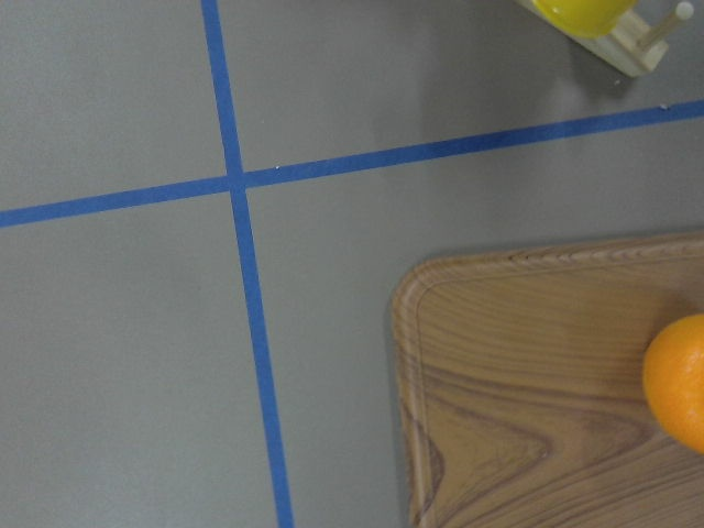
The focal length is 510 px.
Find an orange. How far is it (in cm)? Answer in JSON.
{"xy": [673, 365], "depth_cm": 26.1}
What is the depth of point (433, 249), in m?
0.322
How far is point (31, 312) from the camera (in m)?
0.329
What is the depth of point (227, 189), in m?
0.325
